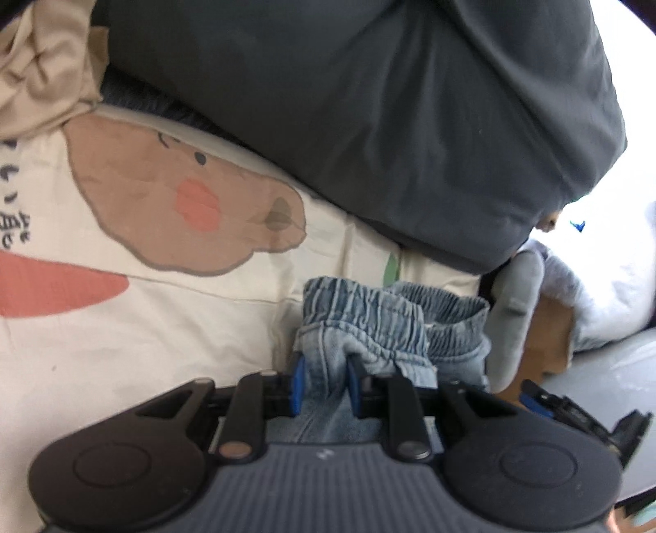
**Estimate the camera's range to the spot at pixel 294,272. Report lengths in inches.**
Looks like 8.9 in.

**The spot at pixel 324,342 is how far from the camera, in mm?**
The camera is 125 mm from the spot at pixel 324,342.

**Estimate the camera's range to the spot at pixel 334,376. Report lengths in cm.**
It's 12.2 cm away.

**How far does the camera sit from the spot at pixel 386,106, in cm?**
19.4 cm.

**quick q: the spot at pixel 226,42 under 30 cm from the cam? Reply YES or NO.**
YES.

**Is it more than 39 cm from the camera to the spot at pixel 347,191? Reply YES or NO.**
NO.

